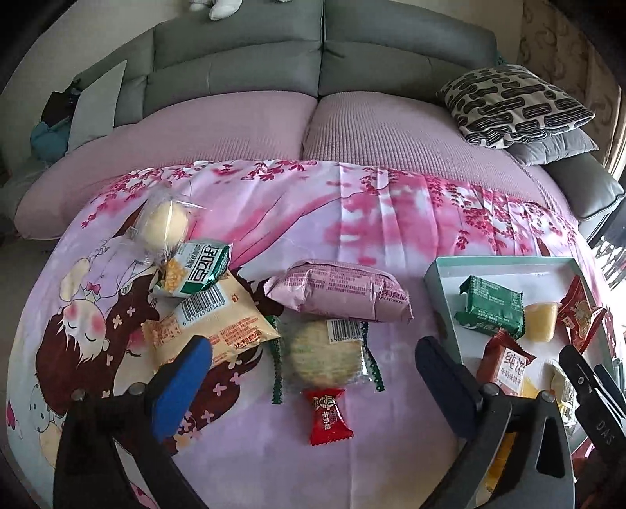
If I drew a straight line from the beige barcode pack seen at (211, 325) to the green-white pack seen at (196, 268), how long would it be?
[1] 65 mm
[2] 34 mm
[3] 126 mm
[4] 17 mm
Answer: 1
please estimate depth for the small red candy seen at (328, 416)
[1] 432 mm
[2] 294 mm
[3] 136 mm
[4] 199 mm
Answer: 3
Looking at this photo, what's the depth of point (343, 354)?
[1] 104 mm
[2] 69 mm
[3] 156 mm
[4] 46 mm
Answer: 3
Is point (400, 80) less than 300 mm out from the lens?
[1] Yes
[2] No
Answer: 2
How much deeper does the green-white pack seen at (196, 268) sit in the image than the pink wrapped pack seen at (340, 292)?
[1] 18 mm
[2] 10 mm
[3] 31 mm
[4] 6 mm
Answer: 3
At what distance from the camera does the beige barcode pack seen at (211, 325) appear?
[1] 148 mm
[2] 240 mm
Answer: 1
